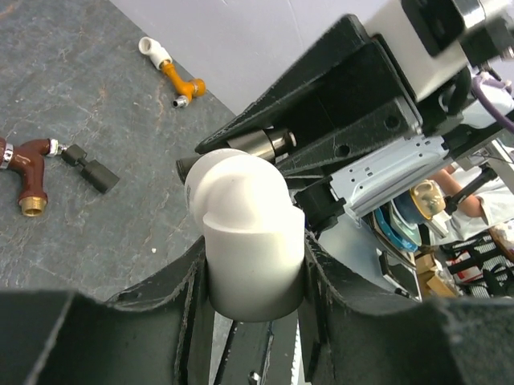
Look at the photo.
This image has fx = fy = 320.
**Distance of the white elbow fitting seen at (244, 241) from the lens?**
3.8 inches

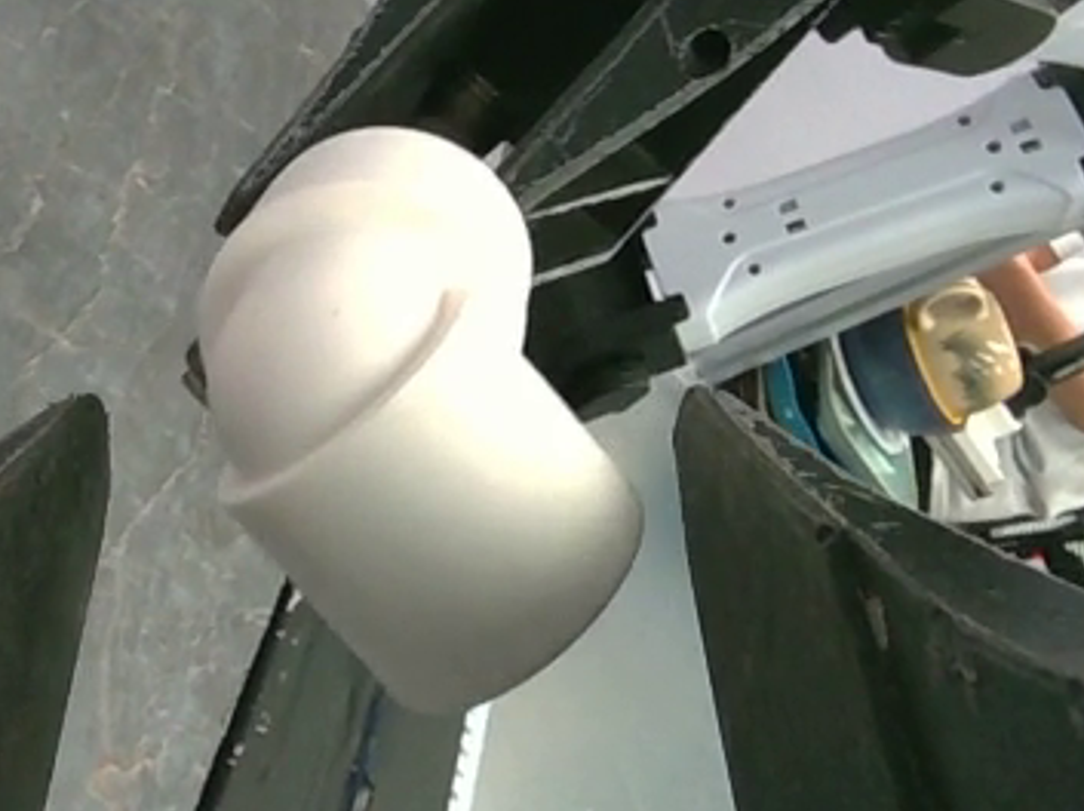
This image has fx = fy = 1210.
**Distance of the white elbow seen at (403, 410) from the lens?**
4.3 inches

